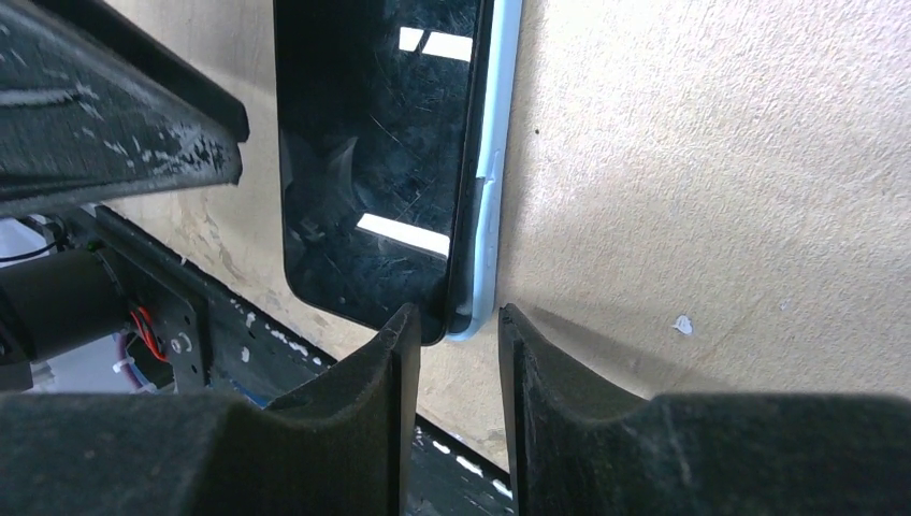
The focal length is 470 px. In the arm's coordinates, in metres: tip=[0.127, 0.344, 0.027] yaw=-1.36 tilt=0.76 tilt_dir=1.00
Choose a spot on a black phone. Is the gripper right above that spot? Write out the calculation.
Black phone: at (380, 59)
Spot straight below the gripper: (463, 310)
Error right in the picture ~ -0.026 m
Error up in the picture ~ 0.075 m
Picture right, in the arm's axes = (cos(yaw), sin(yaw)) = (cos(-1.36), sin(-1.36)) = (0.209, -0.978)
Picture up, in the arm's axes = (-sin(yaw), cos(yaw)) = (0.978, 0.209)
Move = error right * picture right + error up * picture up = -0.026 * (0.209, -0.978) + 0.075 * (0.978, 0.209) = (0.068, 0.041) m
New position = tip + move = (0.127, 0.344) + (0.068, 0.041) = (0.195, 0.385) m
Distance to move = sqrt(0.068**2 + 0.041**2) = 0.079 m
Lined up (within 0.02 m)? 0.079 >= 0.02, so no
